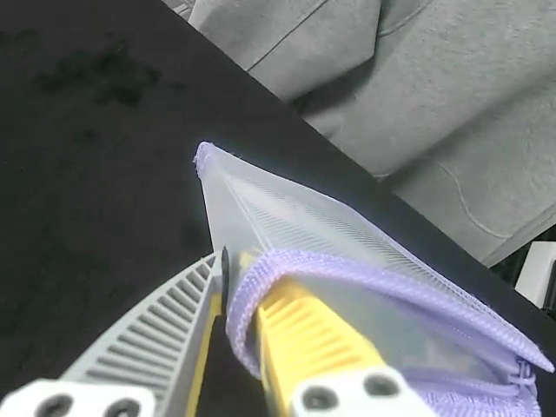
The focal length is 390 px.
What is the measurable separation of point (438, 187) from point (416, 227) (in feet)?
0.94

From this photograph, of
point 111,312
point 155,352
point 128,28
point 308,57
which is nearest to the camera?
point 155,352

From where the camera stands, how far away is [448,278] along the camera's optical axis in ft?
1.26

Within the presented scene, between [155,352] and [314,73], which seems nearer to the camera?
[155,352]

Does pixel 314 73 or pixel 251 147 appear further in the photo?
pixel 314 73

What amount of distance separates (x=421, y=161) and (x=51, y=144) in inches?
21.80

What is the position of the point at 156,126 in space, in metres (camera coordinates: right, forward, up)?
(-0.104, 0.366, 0.071)

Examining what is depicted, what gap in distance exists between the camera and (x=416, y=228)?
399mm

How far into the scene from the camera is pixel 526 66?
445mm

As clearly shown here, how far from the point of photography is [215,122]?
0.39 metres

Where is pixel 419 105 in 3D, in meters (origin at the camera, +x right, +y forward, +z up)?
(0.199, 0.527, 0.130)

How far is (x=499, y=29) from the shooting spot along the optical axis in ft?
1.42

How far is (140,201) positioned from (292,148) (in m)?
0.16

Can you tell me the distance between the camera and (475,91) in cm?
48.7

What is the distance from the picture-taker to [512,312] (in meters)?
0.39

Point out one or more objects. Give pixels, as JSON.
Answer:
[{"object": "purple pouch", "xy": [347, 243]}]

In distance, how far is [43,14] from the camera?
38.1 cm

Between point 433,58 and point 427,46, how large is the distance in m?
0.02
